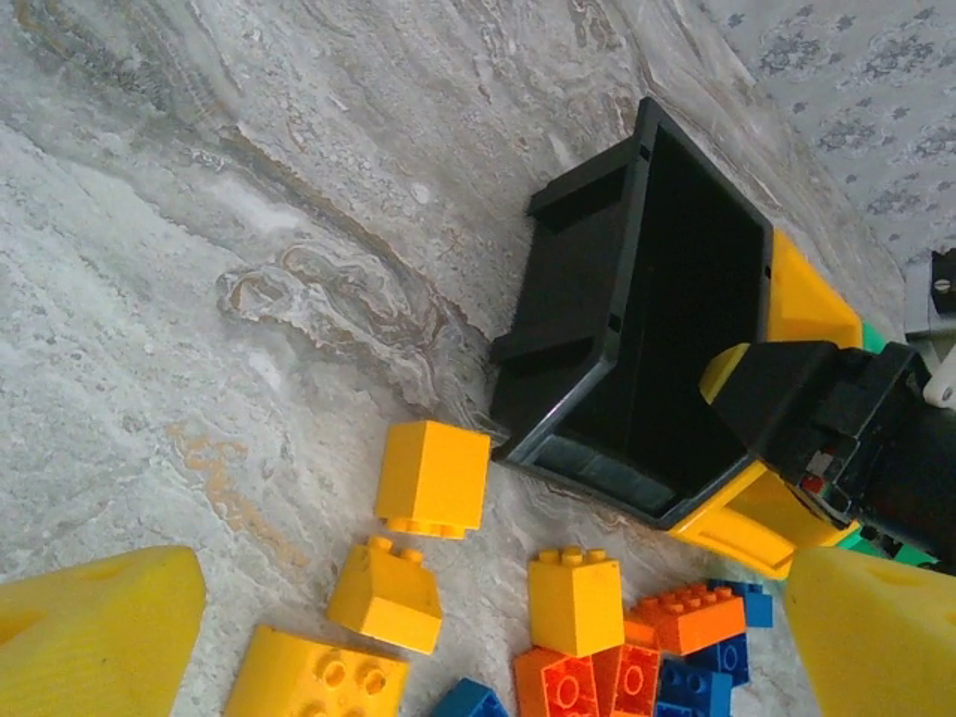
Query: Knock the small square blue brick seen at (x=758, y=604) into the yellow brick seen at (x=572, y=583): which way does the yellow brick seen at (x=572, y=583) go on camera, left or right?
Result: left
Query: If the two objects were slid sideways until they lined up along the camera's line of sight, which would block the other from view, the small square blue brick seen at (x=758, y=604) or the yellow cube seen at (x=386, y=596)?
Result: the yellow cube
Query: Does nudging the yellow cube seen at (x=386, y=596) on its left side, as the camera sees it, move it closer or farther, relative to the small square blue brick seen at (x=758, y=604)?
Result: closer
Query: Suppose a leash fixed at the camera lets a toy go as far as the small square blue brick seen at (x=758, y=604) at most. Could the toy get to the yellow cube seen at (x=386, y=596)?
Result: yes
Query: If the yellow brick seen at (x=572, y=583) tows the yellow cube seen at (x=386, y=596) behind it, which way is the pair heading in the image, right or left?
Result: right
